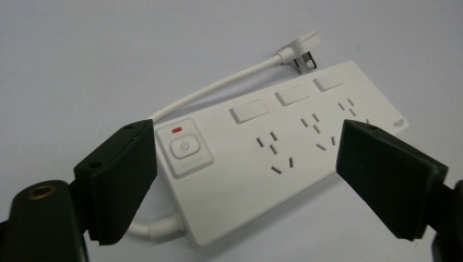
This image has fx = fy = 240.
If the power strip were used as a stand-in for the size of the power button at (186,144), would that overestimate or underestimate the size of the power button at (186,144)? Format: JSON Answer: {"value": "overestimate"}
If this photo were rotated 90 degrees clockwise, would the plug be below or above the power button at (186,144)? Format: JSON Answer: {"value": "below"}
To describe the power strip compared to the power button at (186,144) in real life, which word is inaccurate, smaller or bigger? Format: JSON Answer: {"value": "smaller"}
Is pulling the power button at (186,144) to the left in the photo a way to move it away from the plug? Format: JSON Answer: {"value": "yes"}
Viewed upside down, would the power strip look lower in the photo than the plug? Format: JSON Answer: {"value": "no"}
